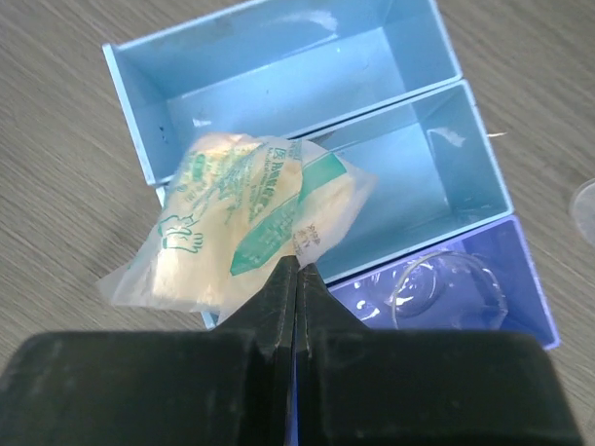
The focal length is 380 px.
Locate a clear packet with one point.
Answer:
(243,220)

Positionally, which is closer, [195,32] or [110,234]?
[195,32]

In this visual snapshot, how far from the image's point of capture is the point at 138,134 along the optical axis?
0.610ft

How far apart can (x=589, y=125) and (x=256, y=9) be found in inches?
9.68

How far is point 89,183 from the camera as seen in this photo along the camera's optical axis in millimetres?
262

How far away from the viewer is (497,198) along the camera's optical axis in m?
0.198

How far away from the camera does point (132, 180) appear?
262mm

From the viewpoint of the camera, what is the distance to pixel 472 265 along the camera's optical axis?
24.9cm

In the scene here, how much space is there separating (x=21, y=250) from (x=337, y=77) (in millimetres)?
246

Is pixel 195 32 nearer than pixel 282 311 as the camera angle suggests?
No

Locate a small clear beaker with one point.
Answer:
(448, 288)

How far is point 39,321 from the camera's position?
0.854ft

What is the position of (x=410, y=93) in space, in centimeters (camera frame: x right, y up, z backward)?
(5.6, 6.4, -18.8)

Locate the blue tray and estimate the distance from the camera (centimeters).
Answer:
(282, 79), 25.8 centimeters

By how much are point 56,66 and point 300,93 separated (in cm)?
16.8

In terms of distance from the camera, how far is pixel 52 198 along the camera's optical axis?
261mm

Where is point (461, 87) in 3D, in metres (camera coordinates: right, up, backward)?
(0.084, 0.070, -0.194)

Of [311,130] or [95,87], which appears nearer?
[311,130]

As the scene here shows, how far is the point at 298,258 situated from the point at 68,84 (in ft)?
0.742

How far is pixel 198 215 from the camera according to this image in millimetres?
159
